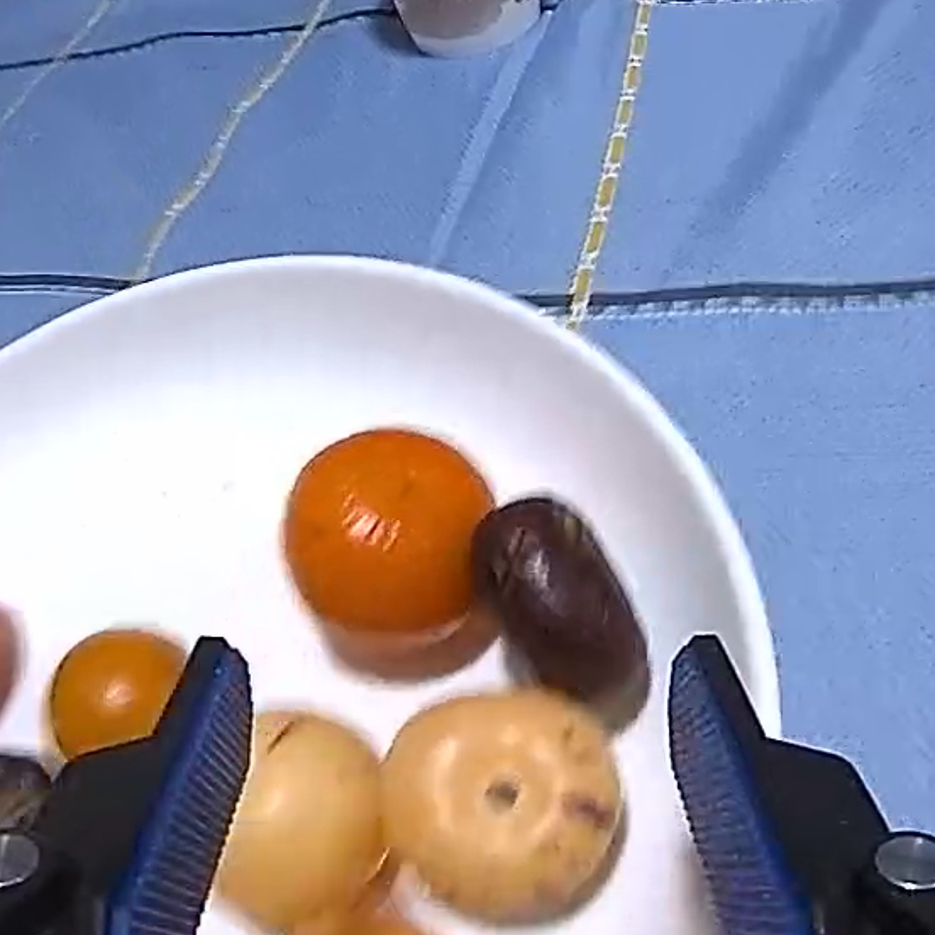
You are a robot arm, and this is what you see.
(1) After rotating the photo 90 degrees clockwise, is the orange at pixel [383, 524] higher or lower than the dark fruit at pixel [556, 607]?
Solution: higher
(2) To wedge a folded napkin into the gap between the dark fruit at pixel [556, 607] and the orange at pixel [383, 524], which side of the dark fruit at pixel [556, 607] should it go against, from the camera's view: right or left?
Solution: left
